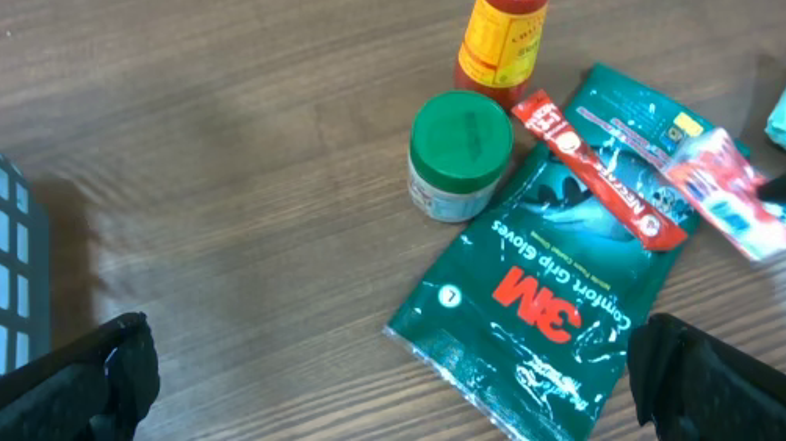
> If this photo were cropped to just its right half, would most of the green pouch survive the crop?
Yes
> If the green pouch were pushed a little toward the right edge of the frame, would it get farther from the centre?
Yes
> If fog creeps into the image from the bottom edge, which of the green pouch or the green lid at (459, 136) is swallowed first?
The green pouch
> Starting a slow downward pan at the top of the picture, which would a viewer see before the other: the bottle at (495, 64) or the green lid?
The bottle
